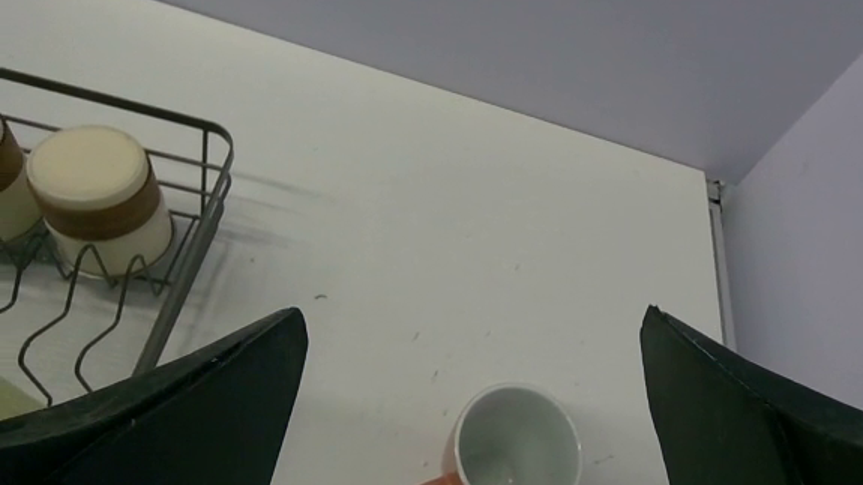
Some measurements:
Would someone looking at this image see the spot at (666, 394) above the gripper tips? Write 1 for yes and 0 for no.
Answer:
0
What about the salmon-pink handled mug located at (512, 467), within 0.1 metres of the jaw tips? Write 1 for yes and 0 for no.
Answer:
0
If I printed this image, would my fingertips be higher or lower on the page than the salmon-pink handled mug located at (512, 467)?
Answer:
higher
